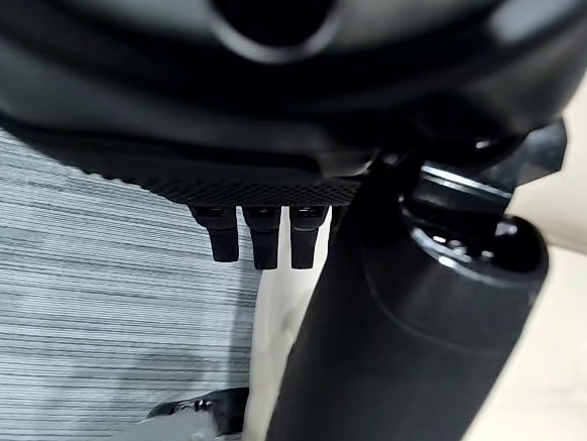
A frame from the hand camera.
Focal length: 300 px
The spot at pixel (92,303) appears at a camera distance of 23.1 in.
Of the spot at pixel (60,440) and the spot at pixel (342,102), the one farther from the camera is the spot at pixel (60,440).
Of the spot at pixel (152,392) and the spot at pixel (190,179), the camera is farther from the spot at pixel (152,392).
